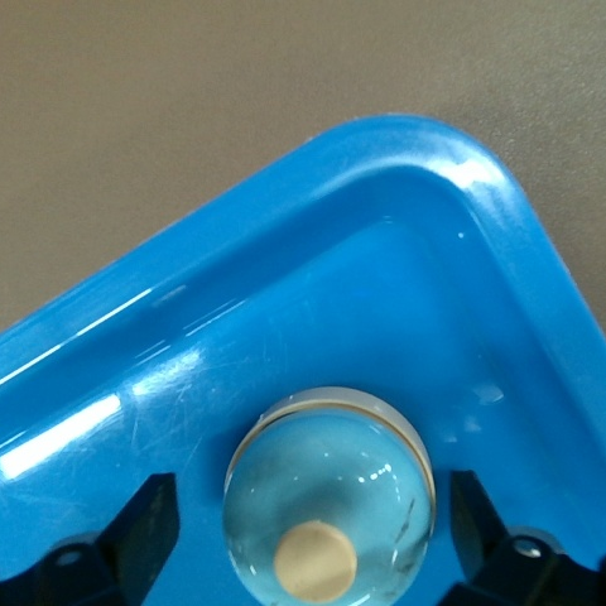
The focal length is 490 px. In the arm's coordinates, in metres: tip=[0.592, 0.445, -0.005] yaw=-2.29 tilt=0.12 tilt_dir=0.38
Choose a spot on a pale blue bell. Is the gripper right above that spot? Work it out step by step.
Pale blue bell: at (330, 493)
Going straight down, the gripper lands at: (312, 482)
Offset right in the picture ~ 0.011 m
Offset up in the picture ~ 0.015 m (as if seen from straight overhead; perspective puts the point's pixel below the landing spot)
Picture right, in the arm's axes = (cos(yaw), sin(yaw)) = (cos(-2.29), sin(-2.29)) = (-0.659, -0.752)
Picture up, in the arm's axes = (-sin(yaw), cos(yaw)) = (0.752, -0.659)
Move = offset right * picture right + offset up * picture up = 0.011 * (-0.659, -0.752) + 0.015 * (0.752, -0.659) = (0.004, -0.018) m
Target = tip + move = (0.592, 0.445) + (0.004, -0.018) = (0.596, 0.427) m
Distance to move = sqrt(0.004**2 + (-0.018)**2) = 0.018 m
Lined up (within 0.02 m)? 0.018 < 0.02, so yes
